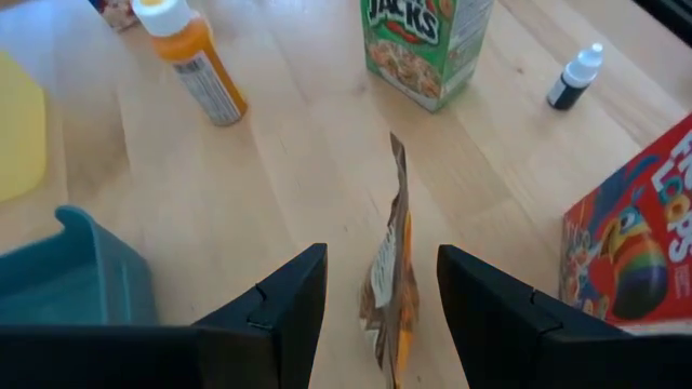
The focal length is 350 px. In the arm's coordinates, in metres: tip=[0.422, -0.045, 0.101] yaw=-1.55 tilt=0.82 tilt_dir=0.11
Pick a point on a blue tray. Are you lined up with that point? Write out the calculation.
Blue tray: pixel (76, 279)
Where the gripper would land if lowered vertically: (385, 313)
Offset right in the image ≈ -0.197 m
Offset up in the image ≈ 0.022 m
Image right, in the arm's axes = (cos(yaw), sin(yaw)) = (cos(-1.55), sin(-1.55)) = (0.021, -1.000)
Image up, in the arm's axes = (-sin(yaw), cos(yaw)) = (1.000, 0.021)
Move = offset right × image right + offset up × image up = -0.197 × (0.021, -1.000) + 0.022 × (1.000, 0.021) = (0.018, 0.197) m
New position = tip + move = (0.422, -0.045) + (0.018, 0.197) = (0.440, 0.152) m
Distance to move = √(0.018² + 0.197²) = 0.198 m
Lined up (within 0.02 m)? 0.198 ≥ 0.02, so no
